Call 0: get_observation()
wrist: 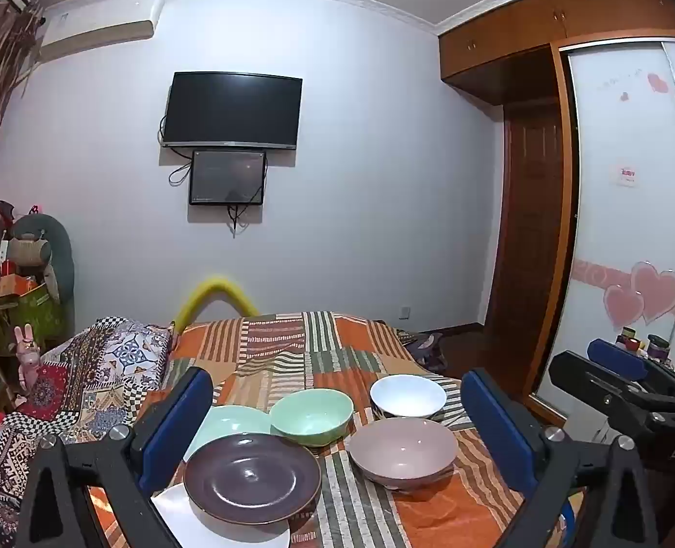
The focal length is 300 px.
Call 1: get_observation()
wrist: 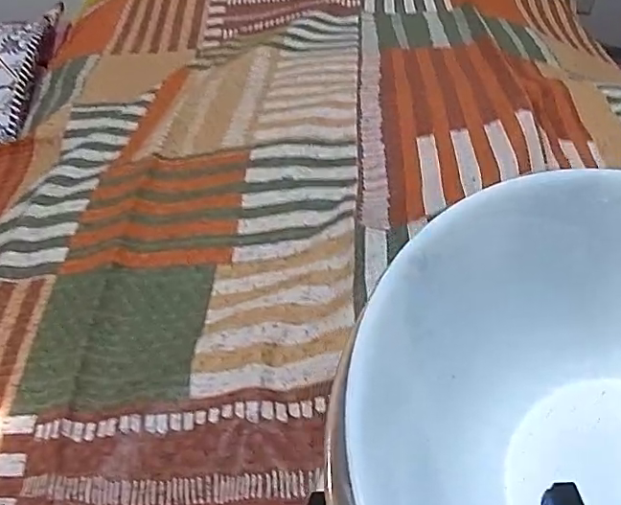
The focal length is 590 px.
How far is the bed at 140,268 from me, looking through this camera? The image puts the bed at 140,268 at a depth of 0.345 m.
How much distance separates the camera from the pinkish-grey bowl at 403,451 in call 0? The image puts the pinkish-grey bowl at 403,451 in call 0 at a depth of 0.398 m.
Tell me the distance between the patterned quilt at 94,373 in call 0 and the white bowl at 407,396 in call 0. distance from the patterned quilt at 94,373 in call 0 to the white bowl at 407,396 in call 0 is roughly 0.813 m
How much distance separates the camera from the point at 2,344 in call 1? The camera is separated from the point at 2,344 in call 1 by 0.314 m.
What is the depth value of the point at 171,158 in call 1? Relative to the camera, the point at 171,158 in call 1 sits at a depth of 0.430 m.
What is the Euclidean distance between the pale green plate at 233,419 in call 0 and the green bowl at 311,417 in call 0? As the crow flies, the pale green plate at 233,419 in call 0 to the green bowl at 311,417 in call 0 is 0.149 m.
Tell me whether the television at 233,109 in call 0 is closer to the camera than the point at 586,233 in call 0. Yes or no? no
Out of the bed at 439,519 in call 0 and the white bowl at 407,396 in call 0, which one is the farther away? From the camera's viewpoint, the farther of the bed at 439,519 in call 0 and the white bowl at 407,396 in call 0 is the white bowl.
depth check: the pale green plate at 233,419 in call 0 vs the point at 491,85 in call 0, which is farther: Between the pale green plate at 233,419 in call 0 and the point at 491,85 in call 0, the greater distance from the camera belongs to the point at 491,85 in call 0.
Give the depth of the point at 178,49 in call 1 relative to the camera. The point at 178,49 in call 1 sits 0.673 m from the camera.
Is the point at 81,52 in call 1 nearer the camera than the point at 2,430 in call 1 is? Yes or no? no
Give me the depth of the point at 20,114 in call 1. From the look of it, the point at 20,114 in call 1 is 0.647 m from the camera.
